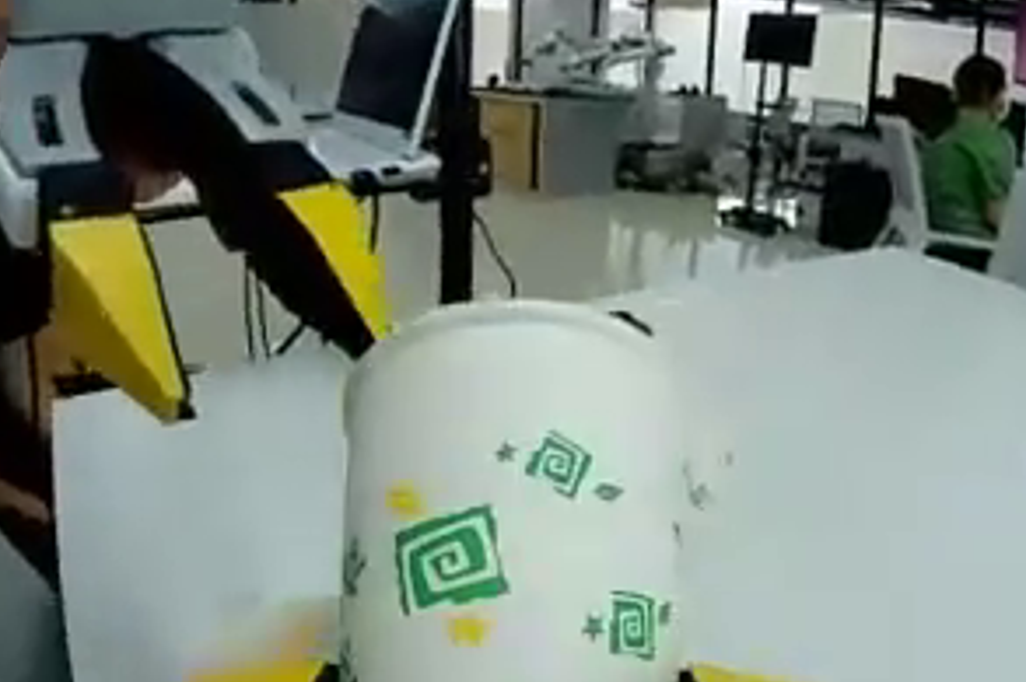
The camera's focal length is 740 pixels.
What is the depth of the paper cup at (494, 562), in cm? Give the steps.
Physical size ≈ 5.4 cm
Edges: (345, 560), (678, 565)
Size in pixels = √((678 − 345)² + (565 − 560)²) = 333 px
Distance from the camera = focal length × physical size ÷ size in pixels = 740 × 5.4 ÷ 333 = 12.0 cm
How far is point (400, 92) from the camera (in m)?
0.62
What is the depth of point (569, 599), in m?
0.10
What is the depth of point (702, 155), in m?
5.24
